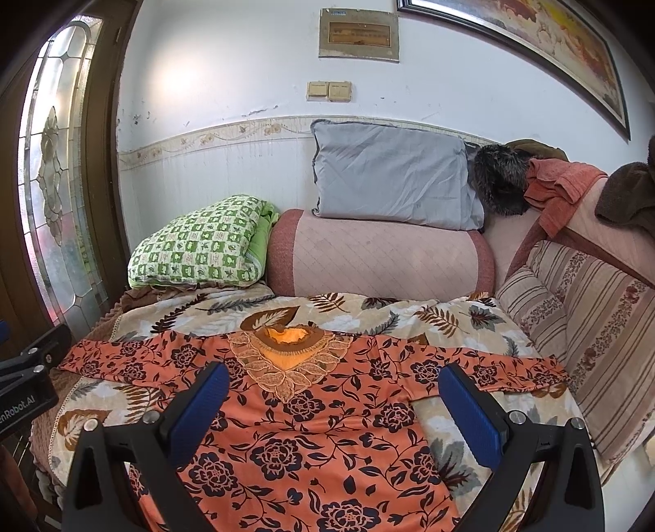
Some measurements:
**Question:** Give an estimate of the distance between the point at (338, 222) and the point at (267, 230). Answer in cm.
**Answer:** 25.1

**Question:** Give a pixel on the leaf-print blanket, and its distance along the optical axis in cm.
**Answer:** (409, 311), 69.0 centimetres

**Question:** please estimate depth for the grey pillow
Answer in cm.
**Answer:** 79.3

